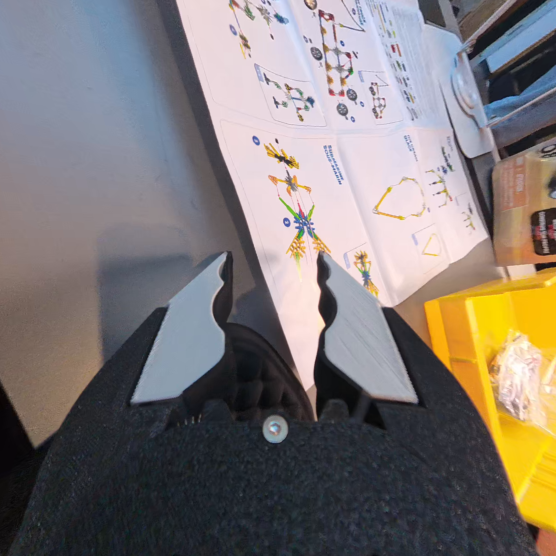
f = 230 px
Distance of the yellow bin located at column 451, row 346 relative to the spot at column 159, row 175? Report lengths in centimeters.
~30.2 cm

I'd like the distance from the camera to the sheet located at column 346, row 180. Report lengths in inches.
~9.3 in

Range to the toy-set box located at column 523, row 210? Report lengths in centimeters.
~37.7 cm

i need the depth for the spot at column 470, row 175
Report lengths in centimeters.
~39.8 cm

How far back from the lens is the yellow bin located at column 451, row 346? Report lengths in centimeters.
~24.0 cm

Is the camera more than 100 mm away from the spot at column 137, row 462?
no

